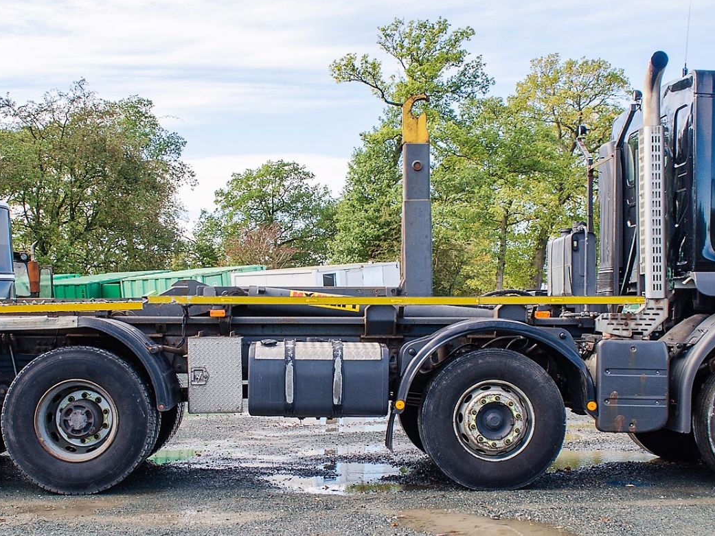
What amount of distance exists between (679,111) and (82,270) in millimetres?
33310

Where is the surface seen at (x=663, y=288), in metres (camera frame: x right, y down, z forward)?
(2.43, 0.17, 7.11)

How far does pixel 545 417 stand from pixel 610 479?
1.15 meters

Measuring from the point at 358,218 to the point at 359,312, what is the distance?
36.6m

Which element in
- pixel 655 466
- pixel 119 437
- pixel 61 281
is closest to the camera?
pixel 119 437

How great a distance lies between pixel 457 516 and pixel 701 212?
3.02 metres

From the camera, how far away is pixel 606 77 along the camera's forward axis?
4057cm

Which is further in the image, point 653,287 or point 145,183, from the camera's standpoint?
point 145,183

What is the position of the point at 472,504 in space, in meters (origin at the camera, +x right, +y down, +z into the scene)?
(0.82, 1.69, 6.37)

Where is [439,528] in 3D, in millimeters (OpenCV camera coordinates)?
(526, 1677, 5713)

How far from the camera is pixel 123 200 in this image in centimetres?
3701

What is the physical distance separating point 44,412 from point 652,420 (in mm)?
4655

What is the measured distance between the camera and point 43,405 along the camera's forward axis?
678 centimetres

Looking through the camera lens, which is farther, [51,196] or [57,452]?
[51,196]

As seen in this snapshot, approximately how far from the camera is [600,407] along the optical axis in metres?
6.88

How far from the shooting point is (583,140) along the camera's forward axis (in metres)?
8.66

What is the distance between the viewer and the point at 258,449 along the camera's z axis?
9089 millimetres

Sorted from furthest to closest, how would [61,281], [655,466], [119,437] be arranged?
1. [61,281]
2. [655,466]
3. [119,437]

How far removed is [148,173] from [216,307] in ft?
105

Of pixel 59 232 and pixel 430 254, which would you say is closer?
pixel 430 254

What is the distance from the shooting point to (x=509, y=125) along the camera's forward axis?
3890 centimetres

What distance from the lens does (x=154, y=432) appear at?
680 centimetres

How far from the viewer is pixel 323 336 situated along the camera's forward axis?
7.34 metres
